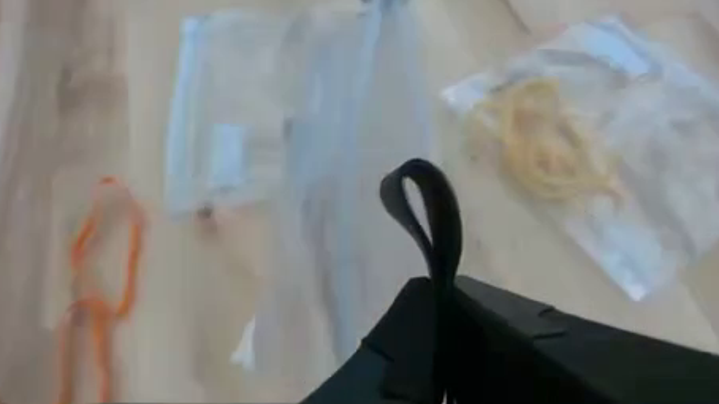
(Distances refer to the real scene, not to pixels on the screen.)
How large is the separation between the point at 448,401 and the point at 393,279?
172mm

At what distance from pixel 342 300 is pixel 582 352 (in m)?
0.20

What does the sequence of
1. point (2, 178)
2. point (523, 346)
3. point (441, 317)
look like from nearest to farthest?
point (523, 346)
point (441, 317)
point (2, 178)

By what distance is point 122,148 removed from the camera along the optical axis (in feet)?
1.02

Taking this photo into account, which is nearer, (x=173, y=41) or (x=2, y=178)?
(x=2, y=178)

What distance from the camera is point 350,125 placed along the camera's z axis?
31.2 cm

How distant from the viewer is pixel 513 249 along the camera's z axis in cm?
26.3

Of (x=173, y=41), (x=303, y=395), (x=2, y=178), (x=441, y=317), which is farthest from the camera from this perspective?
(x=173, y=41)

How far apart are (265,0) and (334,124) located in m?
0.13

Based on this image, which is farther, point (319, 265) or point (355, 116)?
point (355, 116)

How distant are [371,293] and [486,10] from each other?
228 mm

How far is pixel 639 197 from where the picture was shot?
0.903ft

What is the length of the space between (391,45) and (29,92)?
0.24 metres

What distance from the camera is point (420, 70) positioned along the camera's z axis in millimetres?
333

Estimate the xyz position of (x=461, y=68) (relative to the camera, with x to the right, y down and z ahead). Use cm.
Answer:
(6.7, -8.7, 33.3)

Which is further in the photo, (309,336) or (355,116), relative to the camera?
(355,116)

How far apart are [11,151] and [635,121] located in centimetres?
37.4

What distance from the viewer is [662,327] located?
23.8 centimetres

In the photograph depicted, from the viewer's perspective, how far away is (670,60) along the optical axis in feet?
1.08

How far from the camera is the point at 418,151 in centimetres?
29.9

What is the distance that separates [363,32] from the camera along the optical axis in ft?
1.17

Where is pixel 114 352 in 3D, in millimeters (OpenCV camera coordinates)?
(-115, 71, 245)

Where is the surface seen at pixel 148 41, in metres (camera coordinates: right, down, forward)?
(-0.144, -0.109, 0.358)
